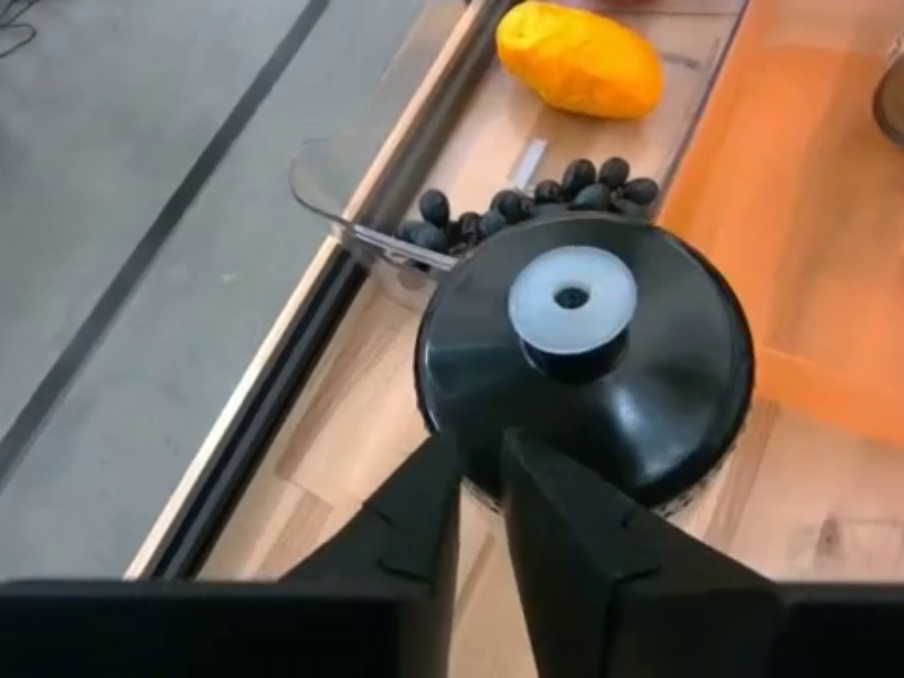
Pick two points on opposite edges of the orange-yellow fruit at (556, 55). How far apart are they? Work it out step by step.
Real size ≈ 10.7 cm
Edges: (495, 42), (664, 80)
Size in pixels = √((664 - 495)² + (80 - 42)²) = 173 px
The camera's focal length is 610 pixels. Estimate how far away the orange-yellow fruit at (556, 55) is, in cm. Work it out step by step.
Distance from the camera = focal length × real size / size in pixels = 610 × 10.7 / 173 = 37.7 cm
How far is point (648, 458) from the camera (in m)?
0.100
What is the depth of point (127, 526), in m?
1.318
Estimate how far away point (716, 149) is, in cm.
36.2
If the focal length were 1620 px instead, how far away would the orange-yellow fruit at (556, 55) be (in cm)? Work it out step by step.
Distance from the camera = focal length × real size / size in pixels = 1620 × 10.7 / 173 = 100.2 cm
